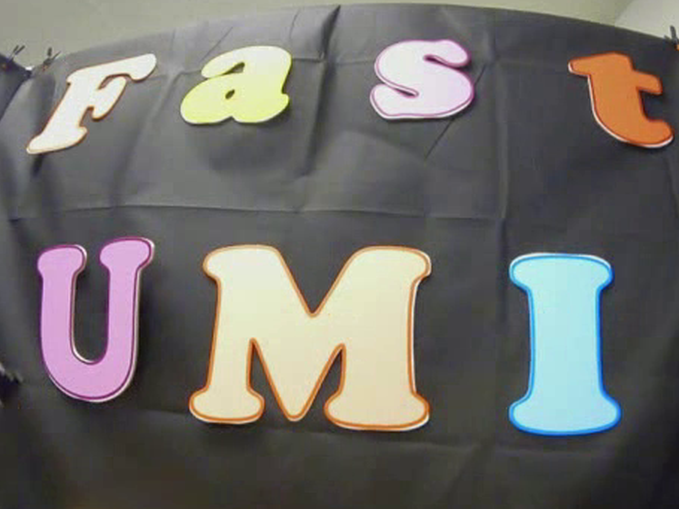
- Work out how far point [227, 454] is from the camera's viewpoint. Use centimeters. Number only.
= 65.5
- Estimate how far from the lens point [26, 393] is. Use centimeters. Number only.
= 72.7
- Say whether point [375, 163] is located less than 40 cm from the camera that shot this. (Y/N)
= N.
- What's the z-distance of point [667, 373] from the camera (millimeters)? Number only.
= 594
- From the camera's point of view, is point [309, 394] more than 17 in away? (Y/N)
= Y.
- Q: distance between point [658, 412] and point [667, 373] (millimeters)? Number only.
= 72
